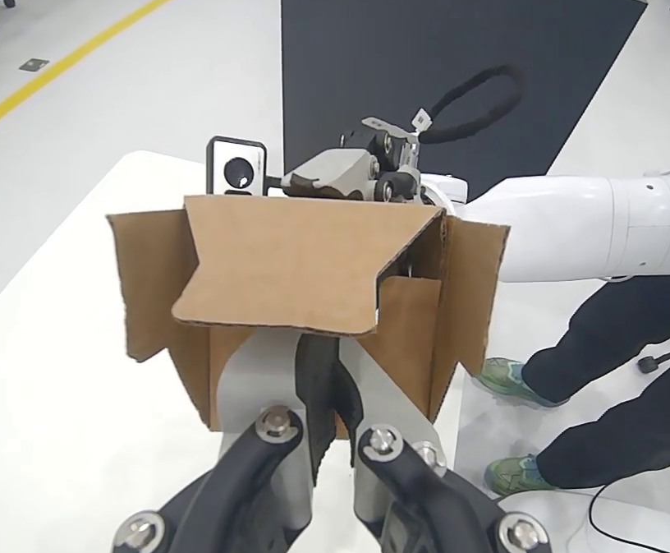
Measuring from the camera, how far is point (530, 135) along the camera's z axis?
3.310 ft

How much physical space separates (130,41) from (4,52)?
688 millimetres

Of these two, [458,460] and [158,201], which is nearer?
[158,201]

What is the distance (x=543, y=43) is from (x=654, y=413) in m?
0.765

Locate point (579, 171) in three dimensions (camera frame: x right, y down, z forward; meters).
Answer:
(1.225, -0.528, 2.028)

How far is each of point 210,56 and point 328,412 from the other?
103.50 inches

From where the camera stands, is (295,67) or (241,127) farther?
(241,127)

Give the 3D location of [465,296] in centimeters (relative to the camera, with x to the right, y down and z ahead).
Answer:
(3.7, 0.5, 11.1)

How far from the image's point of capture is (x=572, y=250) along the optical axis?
30.5 cm

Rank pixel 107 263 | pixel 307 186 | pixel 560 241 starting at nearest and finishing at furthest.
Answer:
1. pixel 307 186
2. pixel 560 241
3. pixel 107 263

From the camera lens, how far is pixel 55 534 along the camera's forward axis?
1.080 ft

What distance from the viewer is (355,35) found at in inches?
38.63

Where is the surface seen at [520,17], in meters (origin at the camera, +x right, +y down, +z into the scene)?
(0.376, -0.525, 0.852)

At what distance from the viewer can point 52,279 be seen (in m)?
0.509

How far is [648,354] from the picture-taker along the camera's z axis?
4.356ft

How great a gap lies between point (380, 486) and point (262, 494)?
2.5cm

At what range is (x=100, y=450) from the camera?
38.3cm

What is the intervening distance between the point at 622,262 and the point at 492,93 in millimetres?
790

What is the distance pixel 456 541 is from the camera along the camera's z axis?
0.199 ft

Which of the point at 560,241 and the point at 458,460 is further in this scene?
the point at 458,460

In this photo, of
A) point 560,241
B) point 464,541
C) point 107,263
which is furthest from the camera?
point 107,263

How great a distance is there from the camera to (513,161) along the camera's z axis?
106.7 cm

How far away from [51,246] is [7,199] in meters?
1.329
